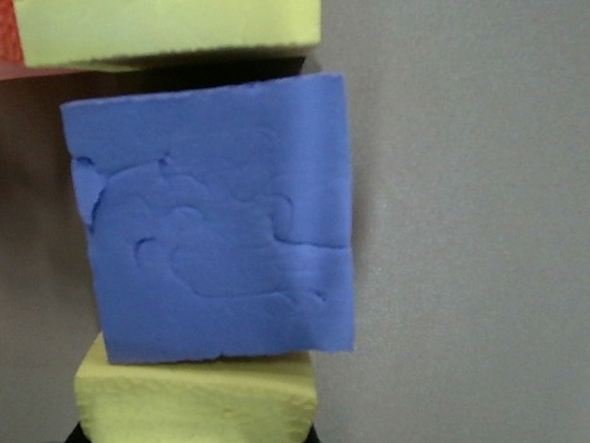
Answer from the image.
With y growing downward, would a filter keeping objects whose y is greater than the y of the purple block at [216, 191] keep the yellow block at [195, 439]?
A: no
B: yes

B

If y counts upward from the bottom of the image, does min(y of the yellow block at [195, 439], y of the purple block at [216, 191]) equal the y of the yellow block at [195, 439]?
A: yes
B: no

A

